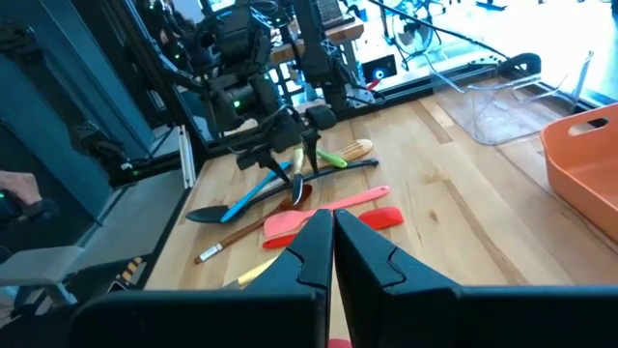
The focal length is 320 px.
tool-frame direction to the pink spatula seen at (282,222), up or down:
Down.
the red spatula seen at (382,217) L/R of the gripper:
Right.
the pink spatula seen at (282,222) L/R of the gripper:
Left.
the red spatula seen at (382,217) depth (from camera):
45 centimetres.
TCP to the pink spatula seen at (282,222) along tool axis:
35 centimetres.
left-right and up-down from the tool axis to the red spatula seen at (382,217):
10 centimetres right, 16 centimetres down.
